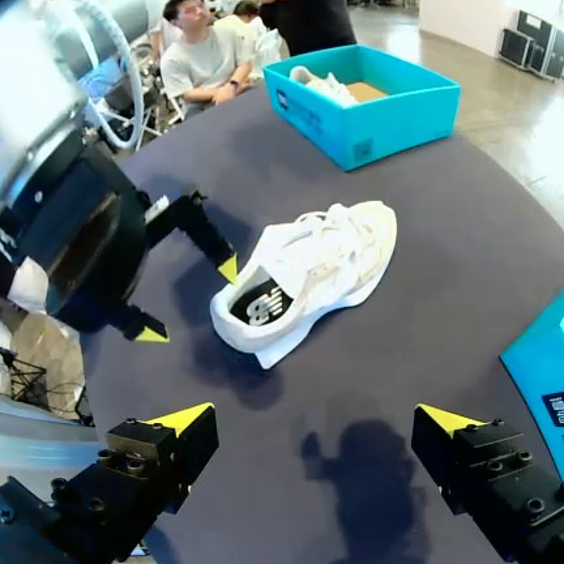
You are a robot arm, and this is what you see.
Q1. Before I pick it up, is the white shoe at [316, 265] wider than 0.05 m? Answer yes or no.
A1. Yes

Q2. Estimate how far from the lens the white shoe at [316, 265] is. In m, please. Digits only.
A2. 0.303

